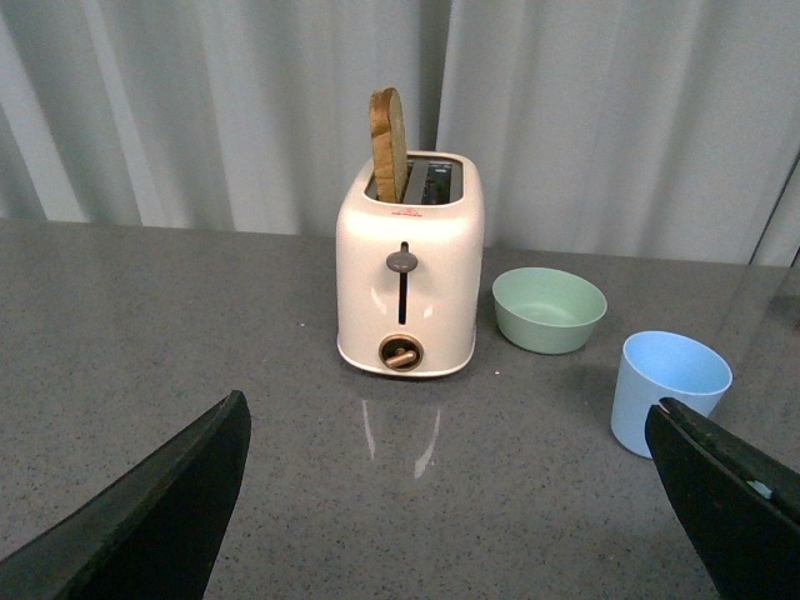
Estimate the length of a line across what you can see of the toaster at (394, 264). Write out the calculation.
Actual size ≈ 12.1 cm
Opposite edges: (336, 264), (480, 264)
Size in pixels = 480 − 336 = 144 px
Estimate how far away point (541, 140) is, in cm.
65.4
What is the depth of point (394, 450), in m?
0.404
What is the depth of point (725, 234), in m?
0.696
